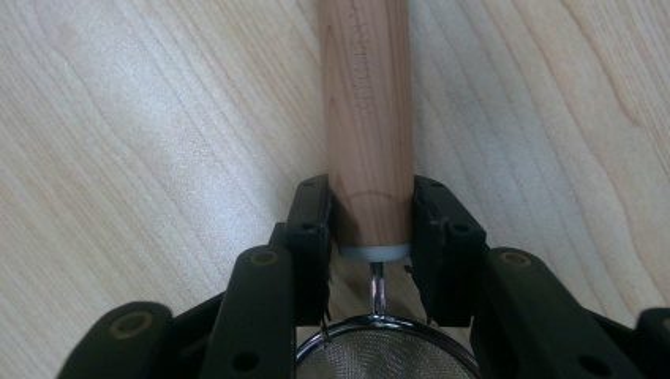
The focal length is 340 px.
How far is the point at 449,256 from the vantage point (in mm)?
72

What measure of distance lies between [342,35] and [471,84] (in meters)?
0.051

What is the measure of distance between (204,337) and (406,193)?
2.18 inches

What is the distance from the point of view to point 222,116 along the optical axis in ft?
0.348

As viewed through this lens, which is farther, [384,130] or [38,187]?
[38,187]

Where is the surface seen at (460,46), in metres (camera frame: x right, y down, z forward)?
(0.039, -0.045, 0.107)

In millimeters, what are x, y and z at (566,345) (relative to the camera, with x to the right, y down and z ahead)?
(34, 23, 49)

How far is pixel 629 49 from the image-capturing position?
4.30 inches

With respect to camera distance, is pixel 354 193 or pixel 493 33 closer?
pixel 354 193

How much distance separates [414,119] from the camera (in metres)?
0.109

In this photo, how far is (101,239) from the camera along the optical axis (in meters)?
0.109

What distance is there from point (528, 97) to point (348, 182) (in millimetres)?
70

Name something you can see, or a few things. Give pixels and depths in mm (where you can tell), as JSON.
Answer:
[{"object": "wooden handle", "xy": [367, 119], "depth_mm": 81}, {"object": "wire mesh bowl", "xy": [387, 351]}]

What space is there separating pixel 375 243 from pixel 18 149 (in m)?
0.111

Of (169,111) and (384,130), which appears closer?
(384,130)

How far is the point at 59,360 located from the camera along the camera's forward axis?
0.114 meters

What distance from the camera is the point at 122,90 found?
10.3 centimetres

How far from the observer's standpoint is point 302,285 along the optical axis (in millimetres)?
76
